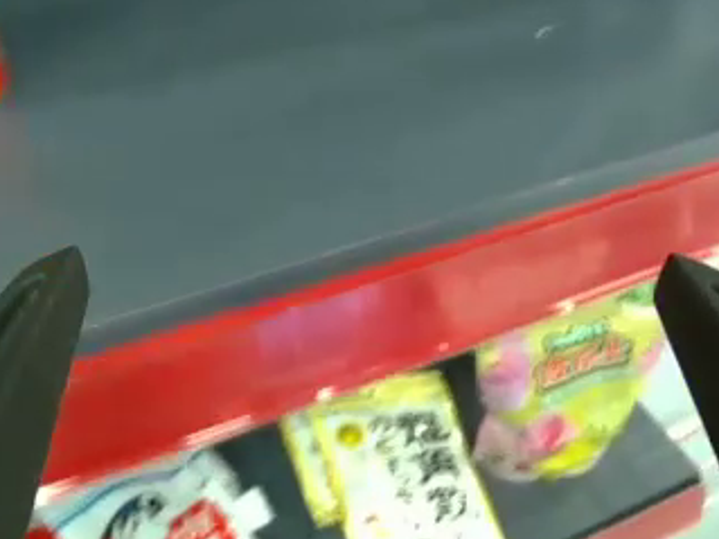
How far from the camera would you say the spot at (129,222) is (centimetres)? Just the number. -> 25.7
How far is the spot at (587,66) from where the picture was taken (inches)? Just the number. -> 13.6
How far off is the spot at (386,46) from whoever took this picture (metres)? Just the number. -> 0.356
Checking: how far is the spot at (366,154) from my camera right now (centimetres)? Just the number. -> 28.8
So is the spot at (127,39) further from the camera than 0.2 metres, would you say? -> yep
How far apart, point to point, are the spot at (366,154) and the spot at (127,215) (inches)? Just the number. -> 3.6
